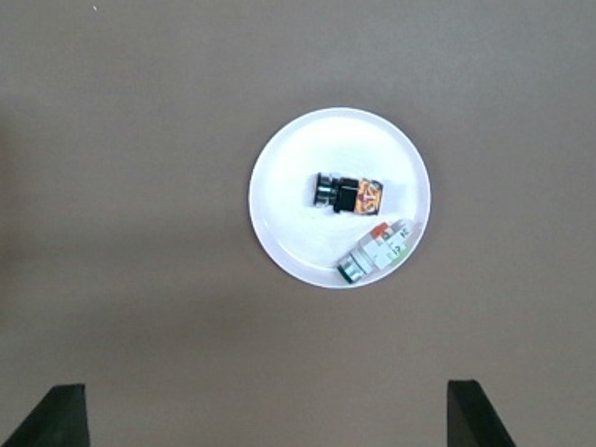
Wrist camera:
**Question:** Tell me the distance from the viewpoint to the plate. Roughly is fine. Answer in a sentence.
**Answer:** It's 631 mm away.

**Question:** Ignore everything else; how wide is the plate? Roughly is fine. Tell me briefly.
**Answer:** The plate: about 186 mm.

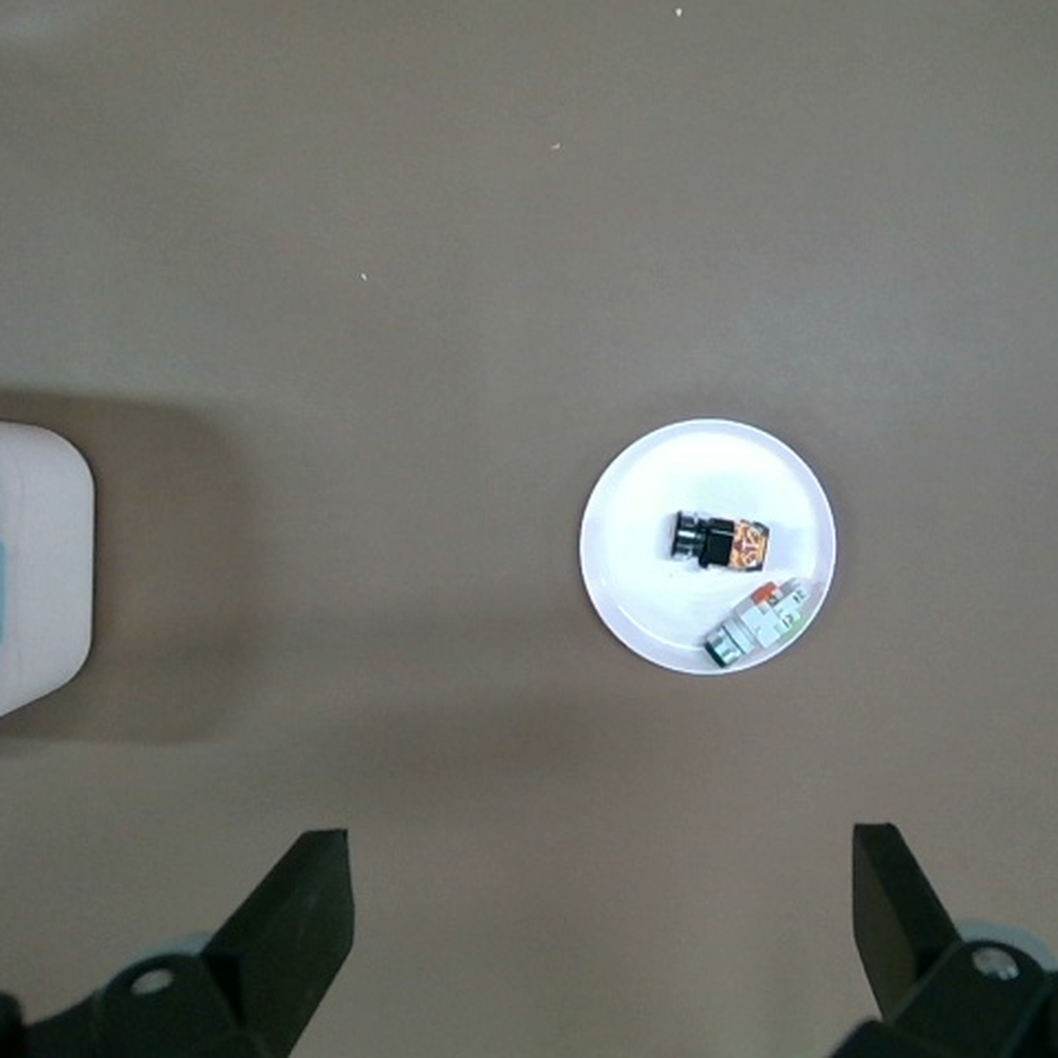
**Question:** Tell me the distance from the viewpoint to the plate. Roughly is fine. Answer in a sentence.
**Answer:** It's 625 mm away.

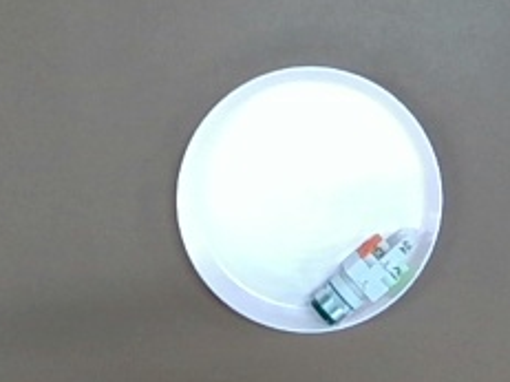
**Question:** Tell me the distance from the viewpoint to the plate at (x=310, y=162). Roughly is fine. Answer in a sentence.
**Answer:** It's 602 mm away.

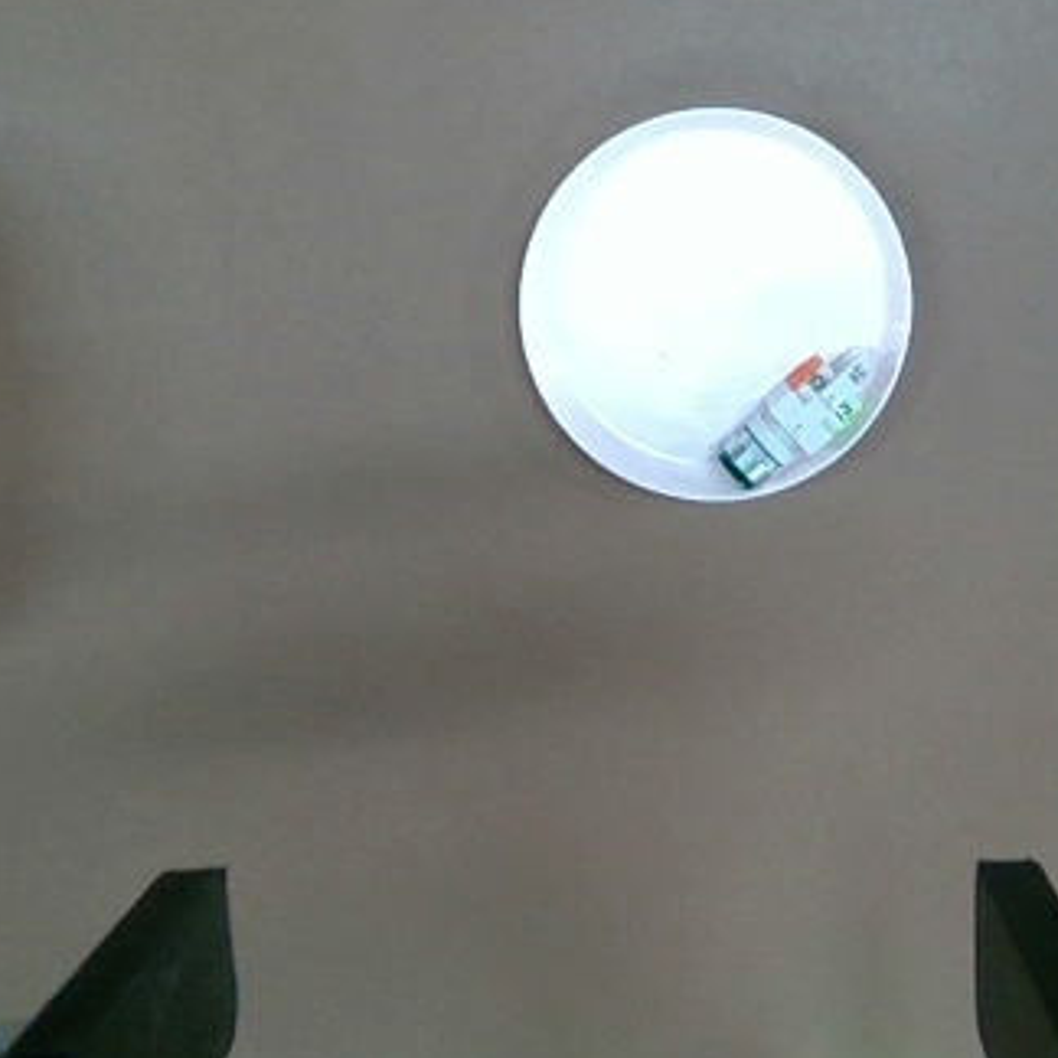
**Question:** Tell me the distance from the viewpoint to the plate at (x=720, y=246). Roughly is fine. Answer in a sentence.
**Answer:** It's 602 mm away.

